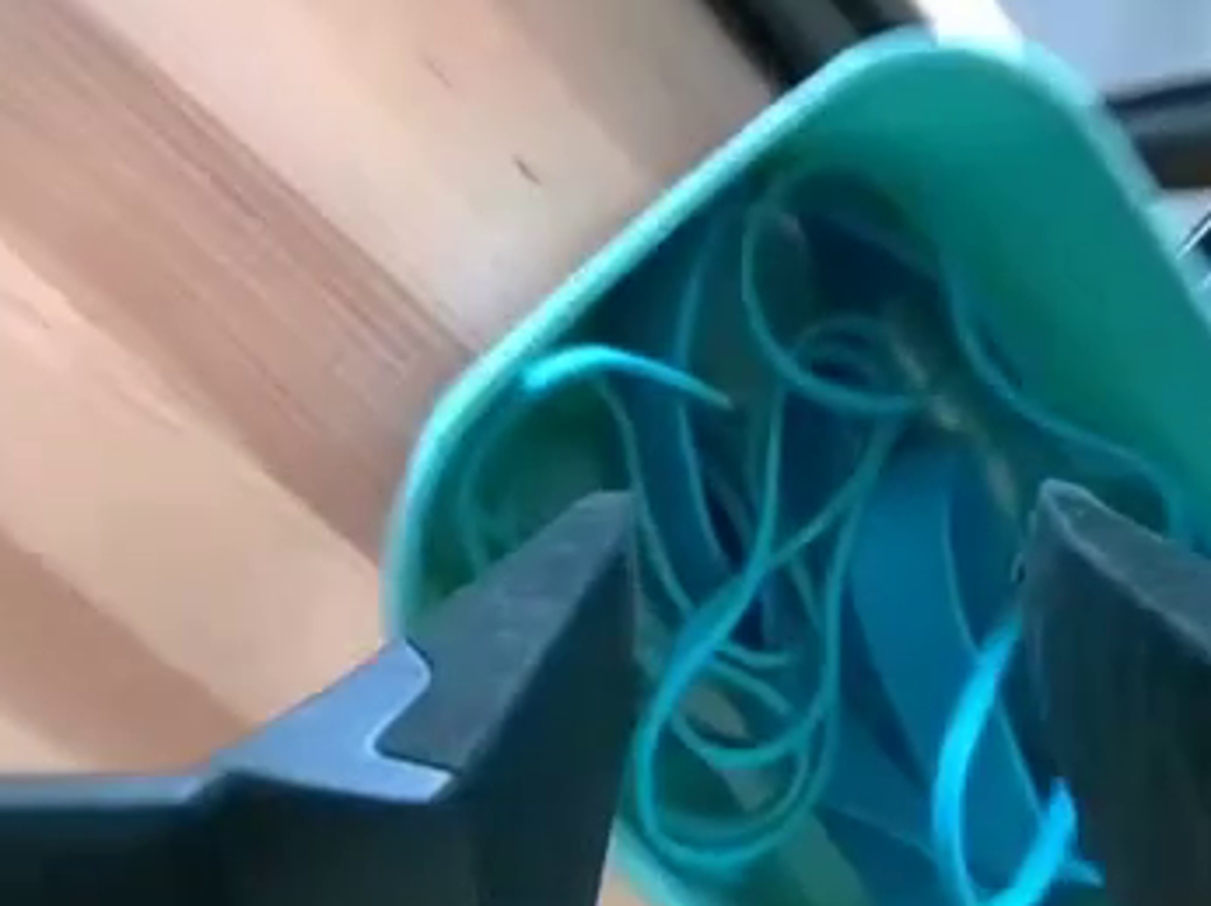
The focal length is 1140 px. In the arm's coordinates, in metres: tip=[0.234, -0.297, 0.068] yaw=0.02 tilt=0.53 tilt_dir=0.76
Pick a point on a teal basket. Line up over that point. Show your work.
Teal basket: pixel (967, 127)
Where the gripper would land: (666, 476)
Offset right in the image ≈ 0.032 m
Offset up in the image ≈ 0.045 m
Image right, in the arm's axes = (cos(yaw), sin(yaw)) = (cos(0.02), sin(0.02)) = (1.000, 0.020)
Image up, in the arm's axes = (-sin(yaw), cos(yaw)) = (-0.020, 1.000)
Move = offset right * image right + offset up * image up = 0.032 * (1.000, 0.020) + 0.045 * (-0.020, 1.000) = (0.031, 0.046) m
New position = tip + move = (0.234, -0.297) + (0.031, 0.046) = (0.265, -0.251) m
Length of the move = sqrt(0.031^2 + 0.046^2) = 0.055 m
Lined up already (within 0.02 m)? 0.055 >= 0.02, so no
